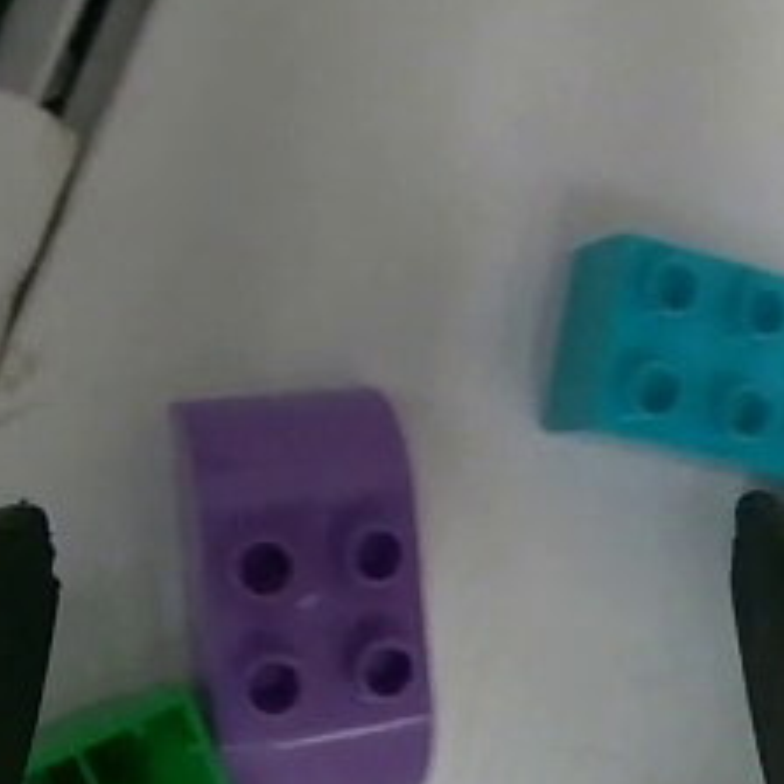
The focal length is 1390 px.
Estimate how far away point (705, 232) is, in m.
0.238
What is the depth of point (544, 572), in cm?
22.4
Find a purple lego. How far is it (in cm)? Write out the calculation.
Location: (299, 477)
Opposite edges: (196, 613), (419, 590)
Size in the image = √((419 − 196)² + (613 − 590)²) = 224 px
Physical size ≈ 3.1 cm
Distance = focal length × physical size / size in the image = 1390 × 3.1 / 224 = 19.2 cm
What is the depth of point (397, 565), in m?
0.195
